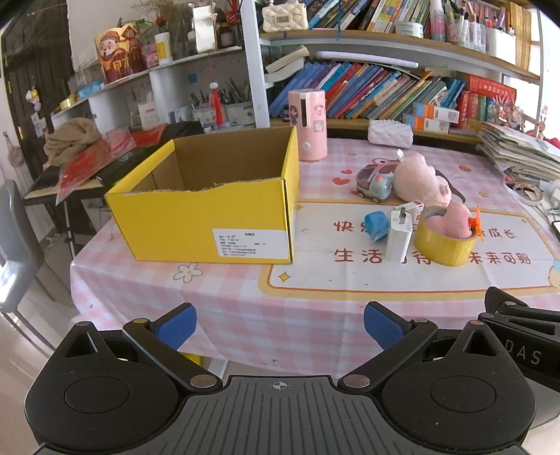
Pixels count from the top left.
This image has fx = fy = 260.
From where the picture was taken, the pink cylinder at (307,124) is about 51.6 centimetres away.
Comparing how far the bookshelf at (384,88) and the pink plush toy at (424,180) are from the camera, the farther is the bookshelf.
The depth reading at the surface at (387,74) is 61.8 centimetres.
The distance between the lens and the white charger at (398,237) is 28.6 centimetres.
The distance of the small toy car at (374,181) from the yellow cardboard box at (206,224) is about 26.7 centimetres.
